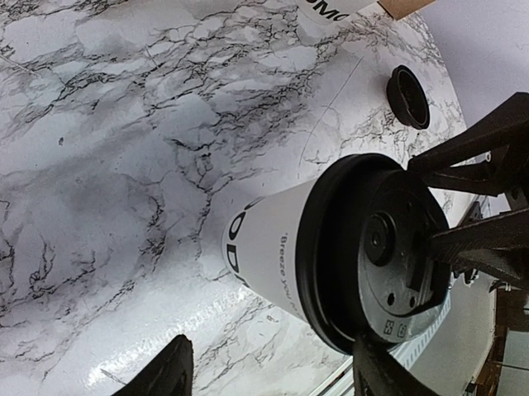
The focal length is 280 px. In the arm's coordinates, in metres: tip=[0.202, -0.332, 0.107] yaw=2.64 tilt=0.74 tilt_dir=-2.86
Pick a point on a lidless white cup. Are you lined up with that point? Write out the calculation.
Lidless white cup: at (324, 11)
Spot straight below the gripper: (192, 292)
Error right in the image ≈ 0.119 m
Error up in the image ≈ 0.258 m
Image right, in the arm's axes = (cos(yaw), sin(yaw)) = (cos(2.64), sin(2.64)) = (-0.877, 0.481)
Image up, in the arm's axes = (-sin(yaw), cos(yaw)) = (-0.481, -0.877)
Move = error right * image right + error up * image up = 0.119 * (-0.877, 0.481) + 0.258 * (-0.481, -0.877) = (-0.228, -0.169) m
New position = tip + move = (0.202, -0.332) + (-0.228, -0.169) = (-0.026, -0.501) m
Distance to move = sqrt((-0.228)^2 + (-0.169)^2) = 0.284 m
Lined up (within 0.02 m)? 0.284 >= 0.02, so no
